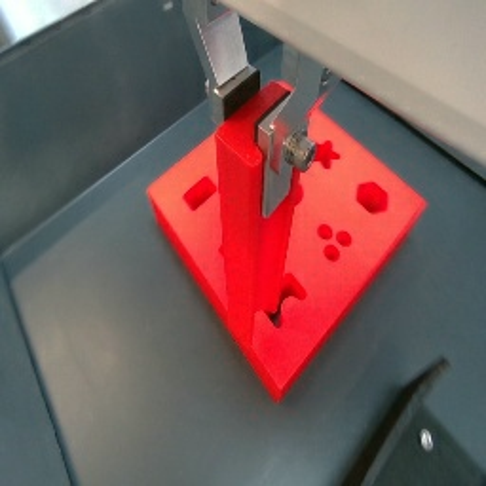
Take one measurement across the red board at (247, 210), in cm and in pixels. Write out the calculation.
Real size ≈ 22.8 cm
Edges: (186, 157), (352, 302)
Size in the image = √((352 − 186)² + (302 − 157)²) = 220 px
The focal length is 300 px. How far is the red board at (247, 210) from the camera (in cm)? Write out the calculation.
Distance = focal length × real size ÷ size in the image = 300 × 22.8 ÷ 220 = 31.1 cm
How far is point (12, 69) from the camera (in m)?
0.320
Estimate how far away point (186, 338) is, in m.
0.325
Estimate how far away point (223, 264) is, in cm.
30.5
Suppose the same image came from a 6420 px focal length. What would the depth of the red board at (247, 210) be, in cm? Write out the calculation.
Distance = focal length × real size ÷ size in the image = 6420 × 22.8 ÷ 220 = 665.3 cm
